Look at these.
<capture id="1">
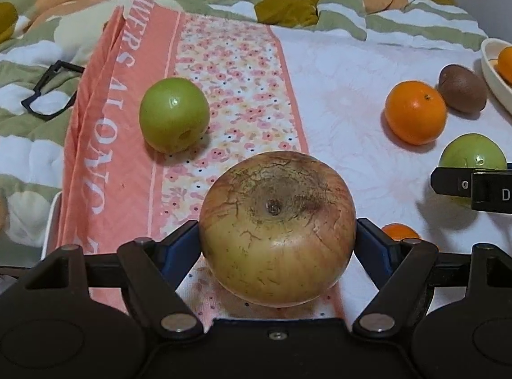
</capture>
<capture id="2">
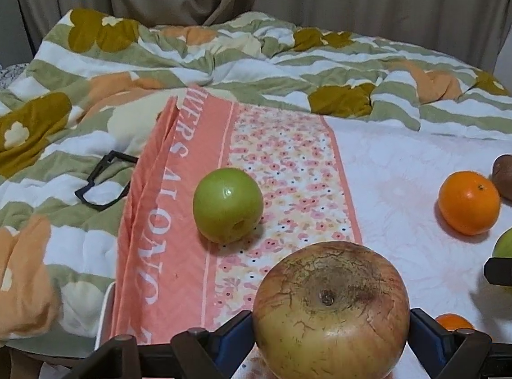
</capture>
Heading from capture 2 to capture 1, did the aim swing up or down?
down
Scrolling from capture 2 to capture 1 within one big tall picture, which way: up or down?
down
